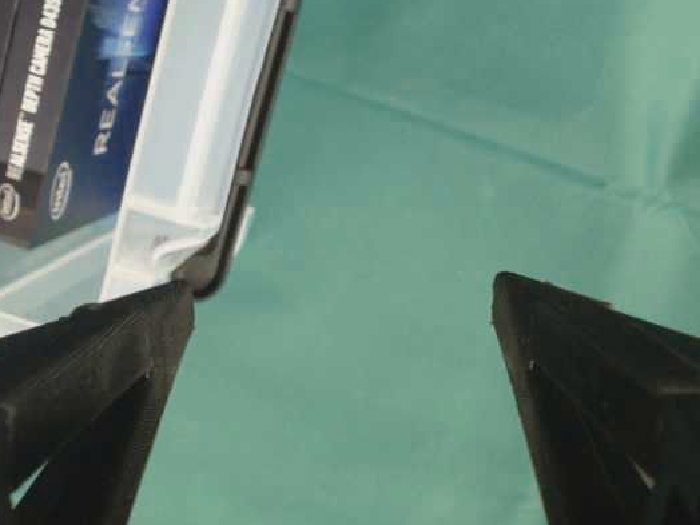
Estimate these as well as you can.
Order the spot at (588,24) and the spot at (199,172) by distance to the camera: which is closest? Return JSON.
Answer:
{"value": "spot at (199,172)"}
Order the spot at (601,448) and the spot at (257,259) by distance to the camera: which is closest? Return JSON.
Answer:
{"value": "spot at (601,448)"}
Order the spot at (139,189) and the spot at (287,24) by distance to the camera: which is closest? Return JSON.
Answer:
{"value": "spot at (139,189)"}
